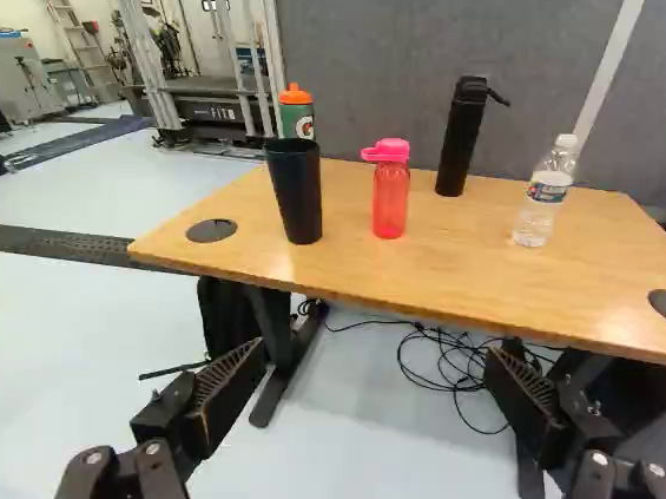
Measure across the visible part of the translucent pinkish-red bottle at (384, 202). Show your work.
True size: about 17.5 cm
Edges: (384, 138), (384, 238)
Size in pixels = 238 - 138 = 100 px
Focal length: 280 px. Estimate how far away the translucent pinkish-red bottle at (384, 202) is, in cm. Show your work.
Depth = focal length * true size / size in pixels = 280 * 17.5 / 100 = 49.0 cm
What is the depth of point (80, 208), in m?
2.095
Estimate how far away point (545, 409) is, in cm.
12.4
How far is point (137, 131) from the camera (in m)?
3.729
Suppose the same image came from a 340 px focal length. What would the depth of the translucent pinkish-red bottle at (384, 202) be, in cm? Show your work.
Depth = focal length * true size / size in pixels = 340 * 17.5 / 100 = 59.5 cm
